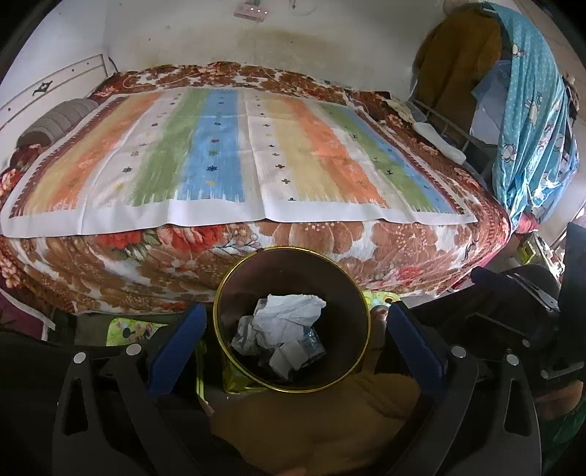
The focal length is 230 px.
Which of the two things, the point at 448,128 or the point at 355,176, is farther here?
the point at 448,128

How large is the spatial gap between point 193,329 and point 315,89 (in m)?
1.33

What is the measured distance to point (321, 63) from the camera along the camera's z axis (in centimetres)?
106.6

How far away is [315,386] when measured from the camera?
258mm

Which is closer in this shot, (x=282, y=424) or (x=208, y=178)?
(x=282, y=424)

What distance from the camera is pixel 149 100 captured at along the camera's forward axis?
62.1cm

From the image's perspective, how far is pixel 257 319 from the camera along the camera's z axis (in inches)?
15.51

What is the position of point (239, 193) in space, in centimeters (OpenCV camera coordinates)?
(-9.7, -8.5, 37.3)

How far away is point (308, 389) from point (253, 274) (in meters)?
0.22

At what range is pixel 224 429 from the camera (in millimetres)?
230

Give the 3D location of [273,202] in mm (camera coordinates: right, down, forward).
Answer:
(-39, -68, 376)

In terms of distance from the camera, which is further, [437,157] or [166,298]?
[437,157]

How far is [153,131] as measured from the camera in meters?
0.46

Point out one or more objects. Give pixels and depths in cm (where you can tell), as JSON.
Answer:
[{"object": "rack", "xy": [441, 120], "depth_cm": 104.9}, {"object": "clear plastic scrap", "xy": [313, 341]}, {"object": "bed", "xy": [329, 249], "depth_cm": 41.7}, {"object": "yellow-brown garment", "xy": [311, 421], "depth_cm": 25.6}]

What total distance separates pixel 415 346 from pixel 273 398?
0.30m

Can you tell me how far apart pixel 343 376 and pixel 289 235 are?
241mm

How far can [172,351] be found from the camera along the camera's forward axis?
70mm

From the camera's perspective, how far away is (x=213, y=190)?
1.186 ft
